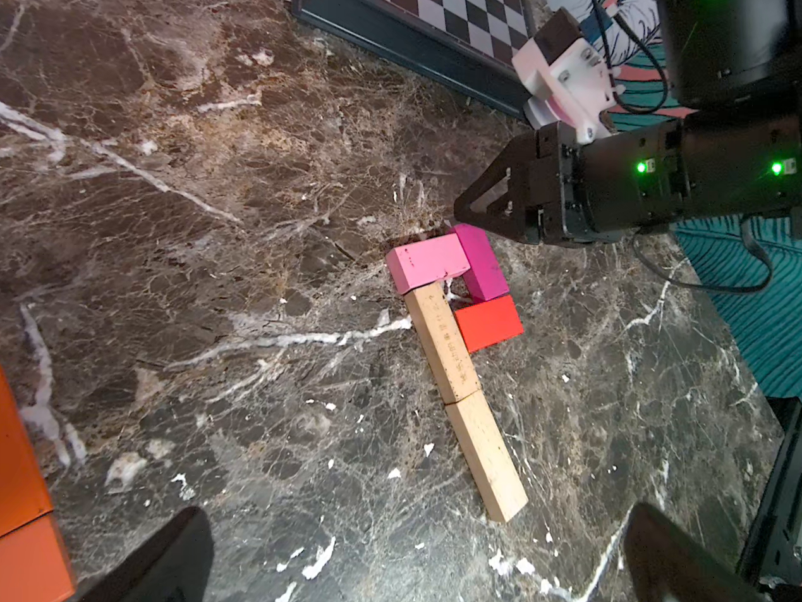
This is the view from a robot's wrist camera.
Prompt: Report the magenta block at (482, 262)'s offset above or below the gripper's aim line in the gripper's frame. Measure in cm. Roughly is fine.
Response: 5 cm down

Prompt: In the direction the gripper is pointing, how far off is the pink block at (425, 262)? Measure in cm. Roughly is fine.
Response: 22 cm

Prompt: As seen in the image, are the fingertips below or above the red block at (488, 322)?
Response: Below

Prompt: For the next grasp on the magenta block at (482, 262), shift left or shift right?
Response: Right

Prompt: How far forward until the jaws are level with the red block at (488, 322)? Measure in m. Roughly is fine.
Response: 0.21 m

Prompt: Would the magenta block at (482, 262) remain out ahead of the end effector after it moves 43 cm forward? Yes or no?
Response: No

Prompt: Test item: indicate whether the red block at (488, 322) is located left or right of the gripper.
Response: Right

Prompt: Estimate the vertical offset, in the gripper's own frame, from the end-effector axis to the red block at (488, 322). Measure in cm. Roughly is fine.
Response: 8 cm down

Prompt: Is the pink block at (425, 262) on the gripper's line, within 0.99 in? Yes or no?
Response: No

